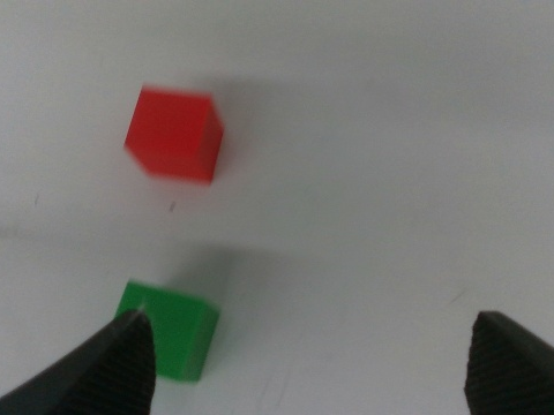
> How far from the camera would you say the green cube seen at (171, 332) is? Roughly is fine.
Approximately 30 cm
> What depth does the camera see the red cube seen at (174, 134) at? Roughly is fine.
Approximately 33 cm
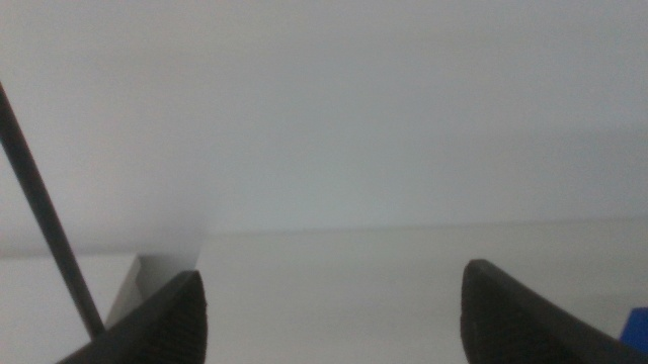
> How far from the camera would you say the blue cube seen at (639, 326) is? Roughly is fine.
Approximately 40 cm
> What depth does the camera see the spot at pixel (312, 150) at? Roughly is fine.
Approximately 67 cm
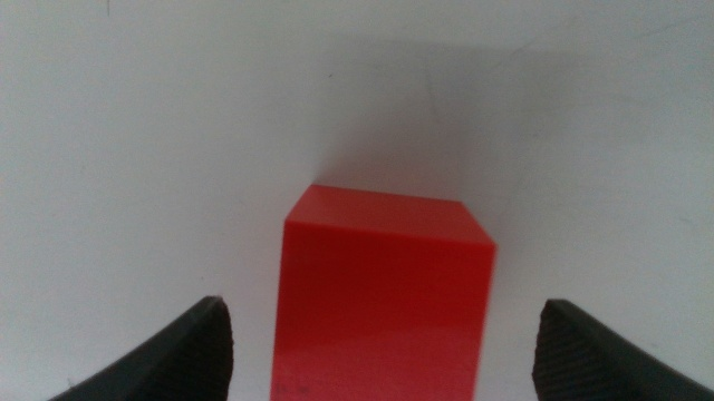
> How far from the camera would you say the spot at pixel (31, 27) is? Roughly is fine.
Approximately 16 cm
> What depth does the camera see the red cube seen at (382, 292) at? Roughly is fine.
Approximately 12 cm
